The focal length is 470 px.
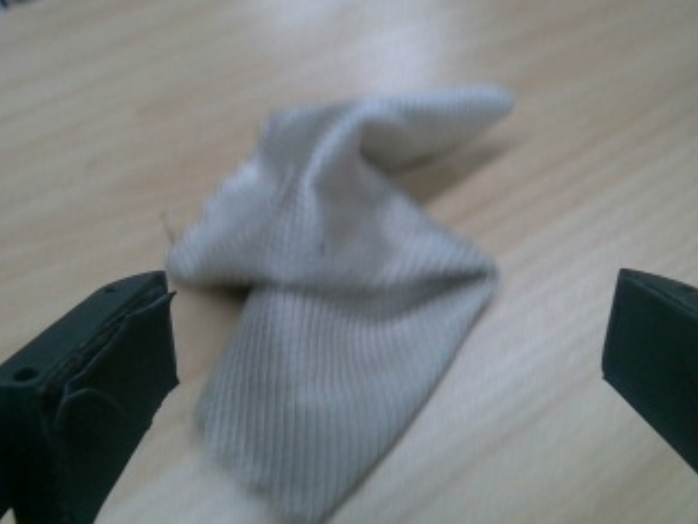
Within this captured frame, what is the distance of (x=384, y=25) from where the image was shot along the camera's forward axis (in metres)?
0.31

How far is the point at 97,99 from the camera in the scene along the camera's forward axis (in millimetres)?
281

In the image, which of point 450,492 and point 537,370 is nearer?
point 450,492

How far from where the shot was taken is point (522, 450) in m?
0.16

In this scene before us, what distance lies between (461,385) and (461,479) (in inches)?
1.26

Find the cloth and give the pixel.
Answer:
[343, 317]

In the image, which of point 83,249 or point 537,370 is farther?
point 83,249

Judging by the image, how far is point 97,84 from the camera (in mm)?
289

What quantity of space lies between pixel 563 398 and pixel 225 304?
0.445 feet

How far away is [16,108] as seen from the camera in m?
0.28

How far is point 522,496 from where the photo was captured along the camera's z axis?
6.01 inches

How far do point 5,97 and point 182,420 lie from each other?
253 mm

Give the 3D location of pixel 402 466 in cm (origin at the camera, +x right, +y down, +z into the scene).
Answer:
(1.8, 6.9, 16.0)

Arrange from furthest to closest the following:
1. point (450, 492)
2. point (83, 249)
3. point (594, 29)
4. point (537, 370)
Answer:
point (594, 29) > point (83, 249) > point (537, 370) > point (450, 492)

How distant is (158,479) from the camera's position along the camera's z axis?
16.0 cm

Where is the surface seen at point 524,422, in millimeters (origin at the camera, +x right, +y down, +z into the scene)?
(61, 56, 165)

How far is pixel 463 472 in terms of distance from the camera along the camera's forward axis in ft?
0.52
